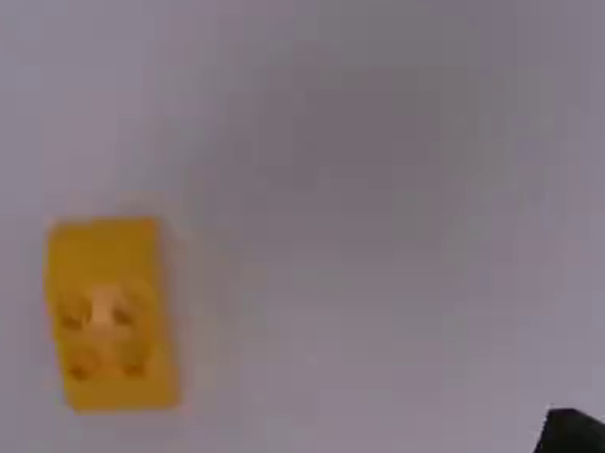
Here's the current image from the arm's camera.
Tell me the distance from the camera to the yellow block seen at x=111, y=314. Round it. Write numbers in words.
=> seventeen centimetres
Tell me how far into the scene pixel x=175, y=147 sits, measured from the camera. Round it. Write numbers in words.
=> eighteen centimetres
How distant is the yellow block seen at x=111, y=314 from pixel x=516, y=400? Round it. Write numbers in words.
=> thirteen centimetres
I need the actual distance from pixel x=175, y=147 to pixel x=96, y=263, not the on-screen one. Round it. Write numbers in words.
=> four centimetres
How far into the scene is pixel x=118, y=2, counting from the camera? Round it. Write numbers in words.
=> seventeen centimetres
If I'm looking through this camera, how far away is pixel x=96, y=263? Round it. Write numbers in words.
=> seventeen centimetres
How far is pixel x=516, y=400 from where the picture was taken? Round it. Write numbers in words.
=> twenty centimetres
